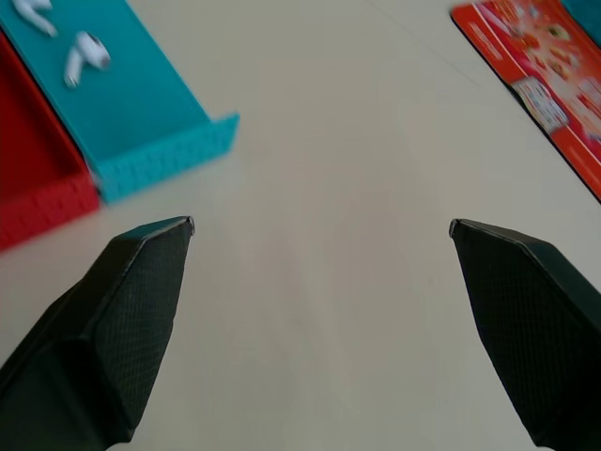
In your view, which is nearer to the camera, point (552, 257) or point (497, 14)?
point (552, 257)

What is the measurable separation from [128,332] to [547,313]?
73mm

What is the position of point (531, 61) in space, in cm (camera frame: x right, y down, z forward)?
(27.3, -18.9, 42.6)

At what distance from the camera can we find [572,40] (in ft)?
1.55

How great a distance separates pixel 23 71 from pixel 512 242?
243mm

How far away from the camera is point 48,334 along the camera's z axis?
56 millimetres

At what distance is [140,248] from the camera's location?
70mm

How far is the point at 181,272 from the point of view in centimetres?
9.7

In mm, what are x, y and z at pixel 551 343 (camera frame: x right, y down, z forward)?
(44, 20, 62)

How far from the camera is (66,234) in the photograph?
7.40 inches

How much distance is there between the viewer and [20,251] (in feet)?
0.58

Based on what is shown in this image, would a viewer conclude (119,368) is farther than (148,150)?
No

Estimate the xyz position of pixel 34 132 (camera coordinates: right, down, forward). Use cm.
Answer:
(-14.2, -5.0, 19.9)

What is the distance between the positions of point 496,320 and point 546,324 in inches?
0.61

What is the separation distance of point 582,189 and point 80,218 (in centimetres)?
44.6

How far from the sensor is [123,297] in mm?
63

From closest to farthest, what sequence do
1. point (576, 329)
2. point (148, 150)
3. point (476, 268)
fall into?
point (576, 329) → point (476, 268) → point (148, 150)

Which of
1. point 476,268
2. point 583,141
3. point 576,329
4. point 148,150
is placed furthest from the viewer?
point 583,141

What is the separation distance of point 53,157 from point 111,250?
163 millimetres

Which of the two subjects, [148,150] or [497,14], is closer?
[148,150]

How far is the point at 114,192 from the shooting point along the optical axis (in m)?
0.19

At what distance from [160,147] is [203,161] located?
40mm

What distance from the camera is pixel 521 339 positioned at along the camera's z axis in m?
0.07
